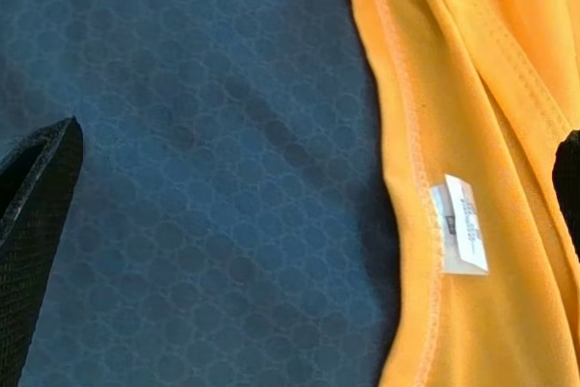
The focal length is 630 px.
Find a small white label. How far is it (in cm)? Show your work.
Position in the image: (463, 263)
Edges: (449, 177), (466, 274)
Size in the image = √((466 − 449)² + (274 − 177)²) = 98 px
True size ≈ 2.4 cm
Distance = focal length × true size / size in the image = 630 × 2.4 / 98 = 15.4 cm
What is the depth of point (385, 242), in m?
0.18
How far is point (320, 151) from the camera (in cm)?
18.0
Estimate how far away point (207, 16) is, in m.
0.18
